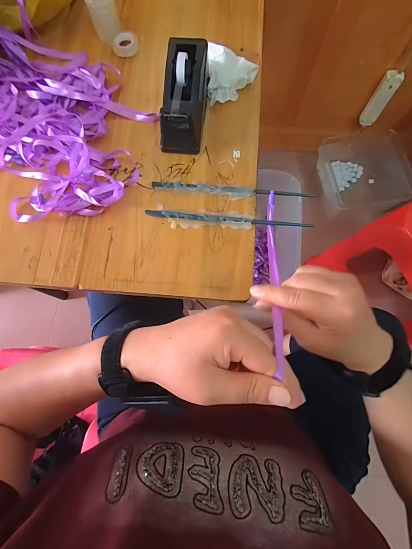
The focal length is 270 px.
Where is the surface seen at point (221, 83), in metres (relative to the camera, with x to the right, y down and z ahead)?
(0.025, -0.311, 0.446)

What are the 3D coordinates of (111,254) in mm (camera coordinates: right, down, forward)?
(-133, -28, 382)

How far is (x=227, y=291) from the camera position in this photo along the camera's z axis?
0.36 metres

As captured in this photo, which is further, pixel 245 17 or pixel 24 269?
pixel 245 17

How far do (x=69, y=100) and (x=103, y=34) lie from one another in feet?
0.51

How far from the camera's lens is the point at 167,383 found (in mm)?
211

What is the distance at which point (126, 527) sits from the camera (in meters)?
0.18

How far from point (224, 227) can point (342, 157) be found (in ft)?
3.50

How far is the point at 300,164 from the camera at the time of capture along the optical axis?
121.8cm

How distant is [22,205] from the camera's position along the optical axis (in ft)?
1.31

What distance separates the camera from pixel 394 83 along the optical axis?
2.999ft

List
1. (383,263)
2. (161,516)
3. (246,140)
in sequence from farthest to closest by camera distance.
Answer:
(383,263) → (246,140) → (161,516)

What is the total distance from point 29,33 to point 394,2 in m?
0.94

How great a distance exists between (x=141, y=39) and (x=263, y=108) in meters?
0.71

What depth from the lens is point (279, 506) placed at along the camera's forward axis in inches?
8.05

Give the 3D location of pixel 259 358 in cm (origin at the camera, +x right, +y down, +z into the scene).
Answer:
(4.1, 6.5, 21.0)

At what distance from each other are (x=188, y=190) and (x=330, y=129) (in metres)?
1.00

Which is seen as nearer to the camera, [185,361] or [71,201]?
[185,361]

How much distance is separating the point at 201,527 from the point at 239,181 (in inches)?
15.35

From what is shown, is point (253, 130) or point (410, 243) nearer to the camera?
point (253, 130)

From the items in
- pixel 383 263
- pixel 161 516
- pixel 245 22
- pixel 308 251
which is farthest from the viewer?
pixel 308 251

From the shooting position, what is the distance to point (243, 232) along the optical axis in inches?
15.21

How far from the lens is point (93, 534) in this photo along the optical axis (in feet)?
0.59
